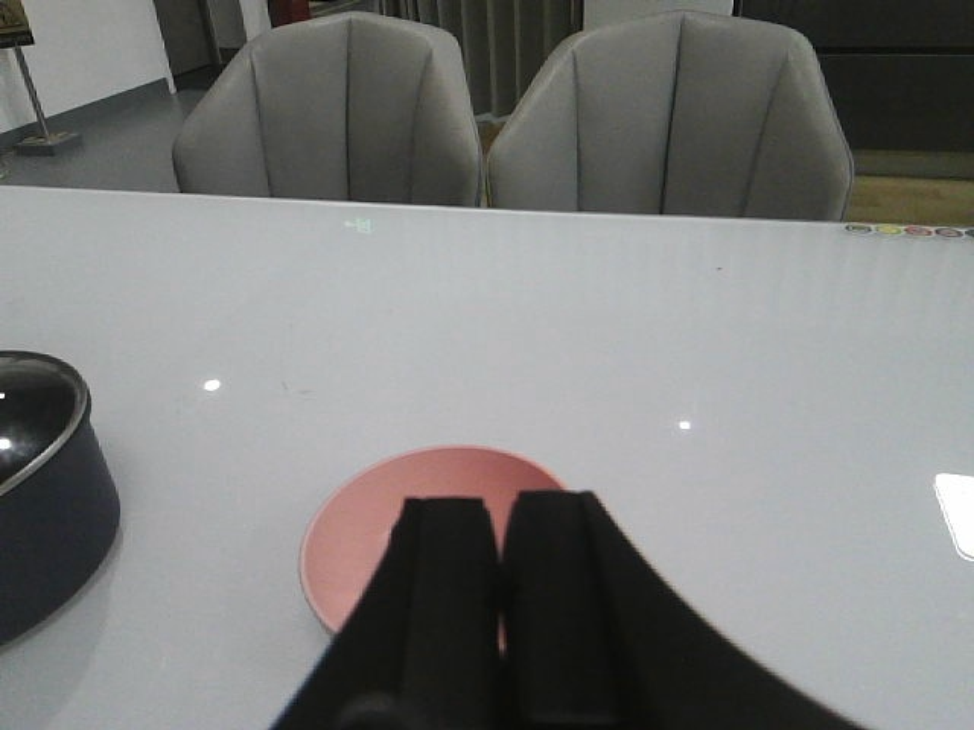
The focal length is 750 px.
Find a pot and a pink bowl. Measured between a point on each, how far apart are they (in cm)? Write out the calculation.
Pot: at (58, 498), depth ≈ 37.4 cm
Pink bowl: at (346, 539), depth ≈ 37.1 cm
Offset in the image plane ≈ 14.4 cm
Depth offset = 37.4 - 37.1 = 0.3 cm
Distance = sqrt(offset in the image plane^2 + depth offset^2) = sqrt(14.4^2 + 0.3^2) = 14.4 cm
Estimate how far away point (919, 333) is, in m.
0.603
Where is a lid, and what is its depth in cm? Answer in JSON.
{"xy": [41, 391], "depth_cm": 47.4}
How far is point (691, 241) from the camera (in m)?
0.781
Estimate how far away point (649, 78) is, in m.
1.066
